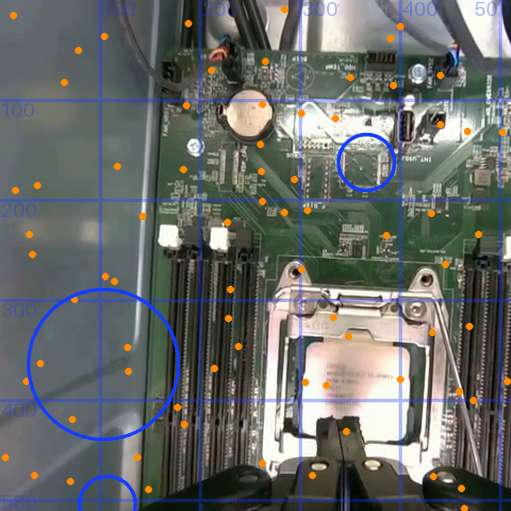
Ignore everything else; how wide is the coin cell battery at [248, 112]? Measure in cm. About 2.3 cm
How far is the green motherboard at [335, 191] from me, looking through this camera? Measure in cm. About 18.2 cm
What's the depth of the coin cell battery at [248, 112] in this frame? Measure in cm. About 17.7 cm
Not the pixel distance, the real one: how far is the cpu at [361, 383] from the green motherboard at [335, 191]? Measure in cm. About 8.1 cm
